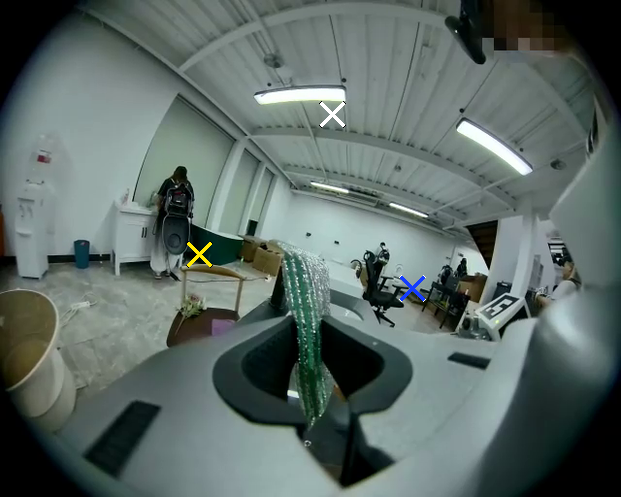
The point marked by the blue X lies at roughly 4.4m from the camera.
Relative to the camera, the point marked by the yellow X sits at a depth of 2.3m.
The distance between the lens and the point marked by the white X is 1.8m.
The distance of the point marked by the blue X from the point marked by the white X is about 5.5m.
